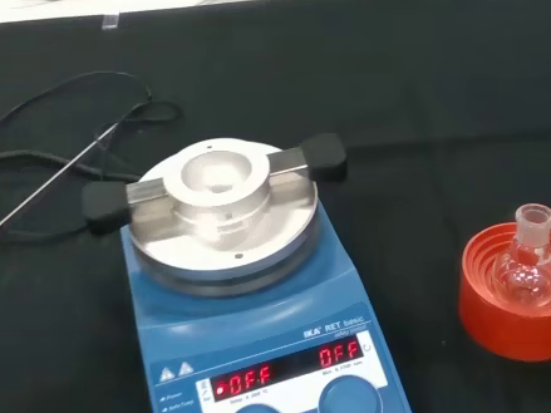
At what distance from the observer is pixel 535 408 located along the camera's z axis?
1.723 feet

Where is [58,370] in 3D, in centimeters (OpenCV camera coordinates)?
(-16.0, 12.2, 58.2)

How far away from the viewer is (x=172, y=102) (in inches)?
32.95

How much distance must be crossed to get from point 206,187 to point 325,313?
12.6 cm

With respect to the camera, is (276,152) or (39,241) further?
(39,241)

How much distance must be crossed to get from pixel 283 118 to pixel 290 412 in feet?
1.25

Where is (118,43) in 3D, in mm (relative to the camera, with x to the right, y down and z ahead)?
(-189, -198, 940)

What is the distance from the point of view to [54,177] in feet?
2.45

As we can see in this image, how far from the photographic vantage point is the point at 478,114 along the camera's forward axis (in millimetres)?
782

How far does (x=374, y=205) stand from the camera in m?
0.69

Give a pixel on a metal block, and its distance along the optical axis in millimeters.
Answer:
(220, 180), 566 millimeters

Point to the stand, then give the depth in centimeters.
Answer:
(525, 334), 53.5 centimeters

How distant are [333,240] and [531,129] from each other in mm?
300

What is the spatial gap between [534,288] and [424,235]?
0.13 m

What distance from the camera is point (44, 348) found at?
59.9 centimetres

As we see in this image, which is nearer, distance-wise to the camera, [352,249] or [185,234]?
[185,234]

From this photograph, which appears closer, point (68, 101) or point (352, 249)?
point (352, 249)

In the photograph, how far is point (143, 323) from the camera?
20.88 inches

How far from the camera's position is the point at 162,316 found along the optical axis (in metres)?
0.53
